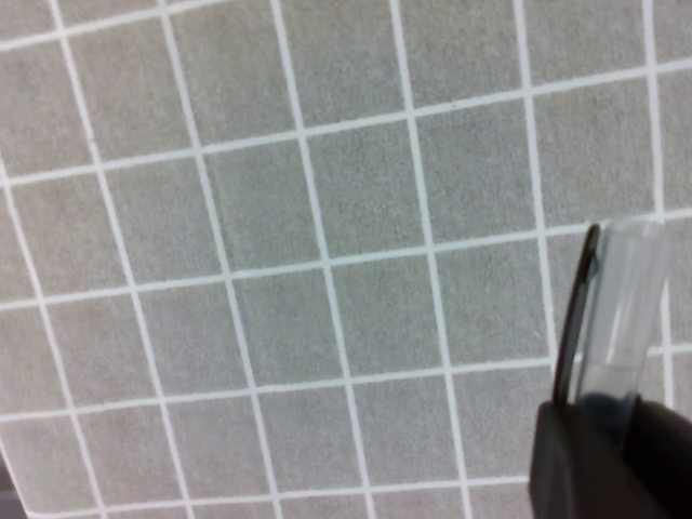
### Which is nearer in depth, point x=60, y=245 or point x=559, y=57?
point x=559, y=57

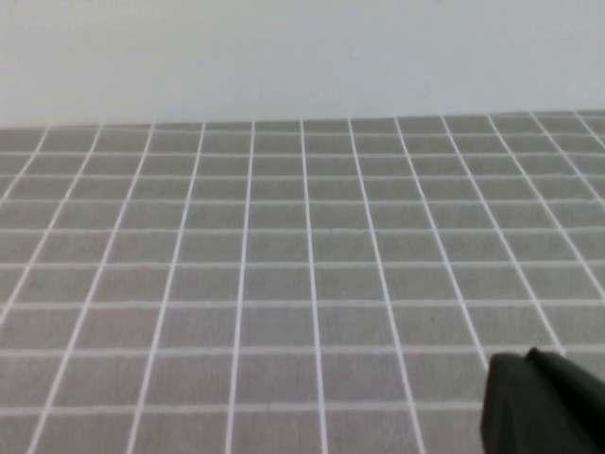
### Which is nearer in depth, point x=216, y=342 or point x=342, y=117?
point x=216, y=342

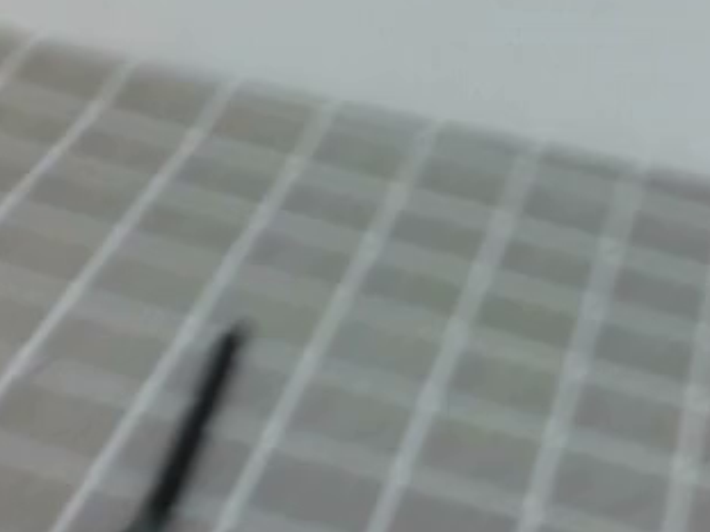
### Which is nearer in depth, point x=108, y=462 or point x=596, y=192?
point x=108, y=462

